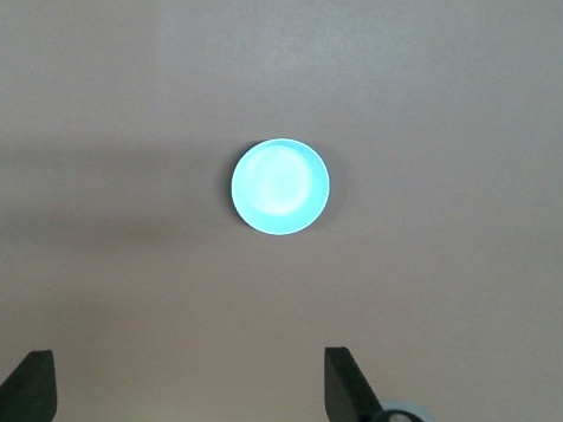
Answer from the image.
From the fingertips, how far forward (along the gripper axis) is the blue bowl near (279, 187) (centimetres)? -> Approximately 43.0 cm.
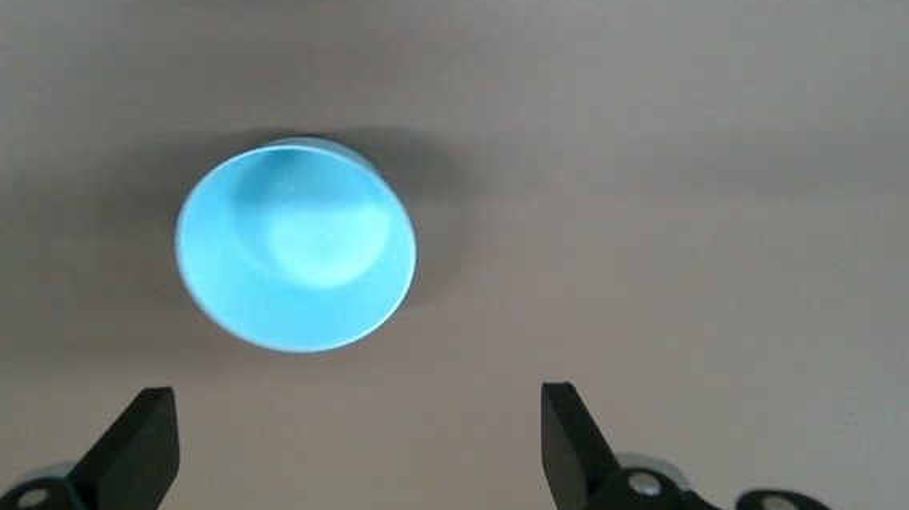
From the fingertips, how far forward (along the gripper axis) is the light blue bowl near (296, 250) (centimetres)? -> Approximately 19.6 cm.
